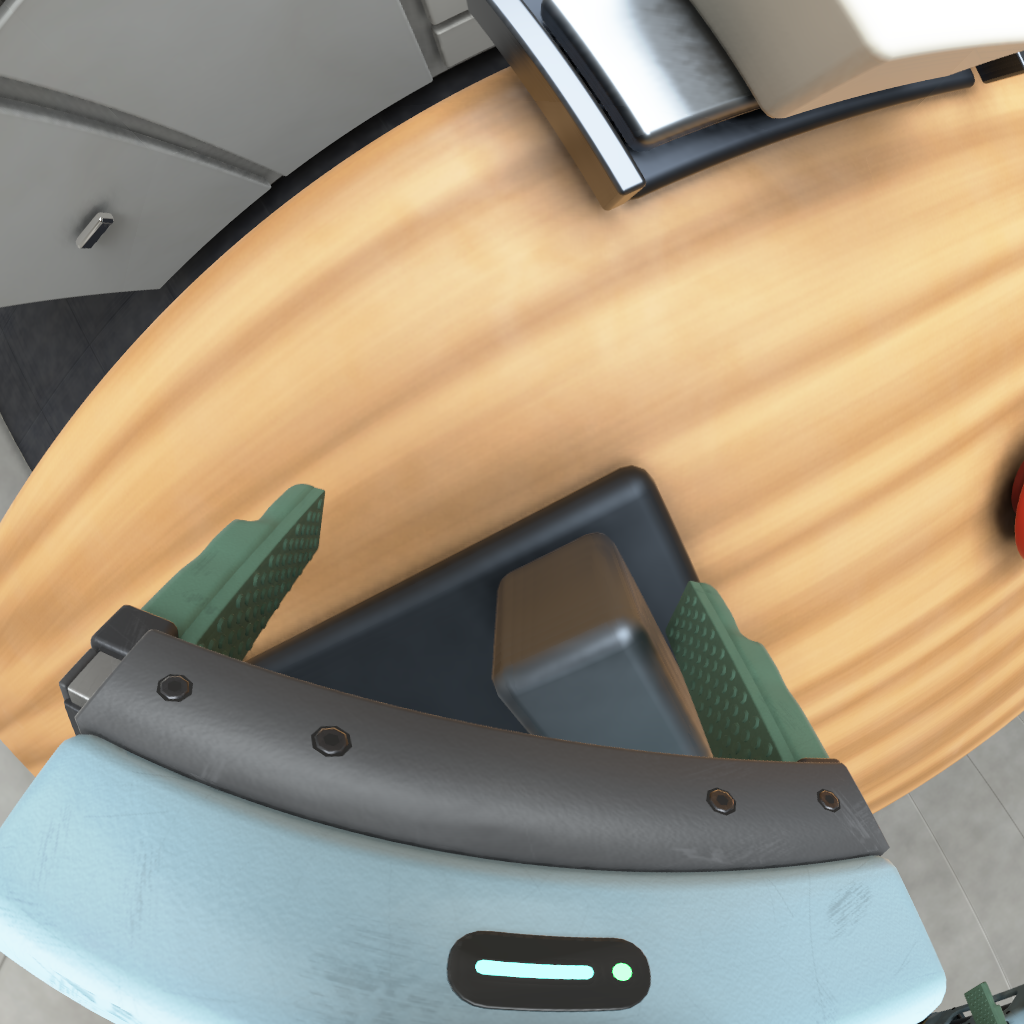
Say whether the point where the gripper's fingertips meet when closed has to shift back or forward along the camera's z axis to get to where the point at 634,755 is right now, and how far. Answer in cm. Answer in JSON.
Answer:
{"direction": "back", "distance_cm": 8.8}

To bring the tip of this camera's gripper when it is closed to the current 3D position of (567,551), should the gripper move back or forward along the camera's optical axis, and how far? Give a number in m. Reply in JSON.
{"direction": "forward", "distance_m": 0.040}

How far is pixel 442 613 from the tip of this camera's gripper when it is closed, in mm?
76

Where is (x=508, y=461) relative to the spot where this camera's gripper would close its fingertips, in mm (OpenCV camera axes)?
(0, -37, 62)

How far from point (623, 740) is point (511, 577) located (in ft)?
0.243

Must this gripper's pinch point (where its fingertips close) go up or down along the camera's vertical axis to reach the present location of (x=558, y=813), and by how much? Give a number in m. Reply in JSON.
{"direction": "down", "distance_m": 0.019}

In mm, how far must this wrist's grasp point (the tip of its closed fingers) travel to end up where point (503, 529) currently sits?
64

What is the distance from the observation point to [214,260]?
92.1 cm

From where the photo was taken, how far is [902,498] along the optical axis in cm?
21.8

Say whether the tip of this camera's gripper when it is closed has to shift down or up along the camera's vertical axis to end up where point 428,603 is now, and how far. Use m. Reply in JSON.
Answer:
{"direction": "down", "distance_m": 0.023}

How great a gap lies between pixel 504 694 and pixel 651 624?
6.0 centimetres

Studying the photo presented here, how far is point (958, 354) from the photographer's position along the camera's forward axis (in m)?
0.187

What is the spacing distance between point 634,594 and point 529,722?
53 millimetres

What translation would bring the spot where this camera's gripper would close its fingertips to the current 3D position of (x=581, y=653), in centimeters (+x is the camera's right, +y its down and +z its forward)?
(2.2, 2.4, -0.8)

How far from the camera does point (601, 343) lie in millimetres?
194

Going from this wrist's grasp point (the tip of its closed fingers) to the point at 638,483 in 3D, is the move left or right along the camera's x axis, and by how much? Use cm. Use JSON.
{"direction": "right", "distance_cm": 5.0}

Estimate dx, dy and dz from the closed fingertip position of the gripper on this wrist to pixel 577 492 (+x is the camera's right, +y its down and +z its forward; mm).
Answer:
(28, -24, 55)

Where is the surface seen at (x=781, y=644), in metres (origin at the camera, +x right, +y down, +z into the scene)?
(0.146, 0.072, 0.252)

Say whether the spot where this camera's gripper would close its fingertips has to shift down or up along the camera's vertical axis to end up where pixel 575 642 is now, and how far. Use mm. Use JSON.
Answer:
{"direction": "down", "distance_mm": 21}

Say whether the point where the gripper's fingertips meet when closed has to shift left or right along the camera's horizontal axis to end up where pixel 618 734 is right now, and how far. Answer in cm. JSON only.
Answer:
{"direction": "right", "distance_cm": 3.6}
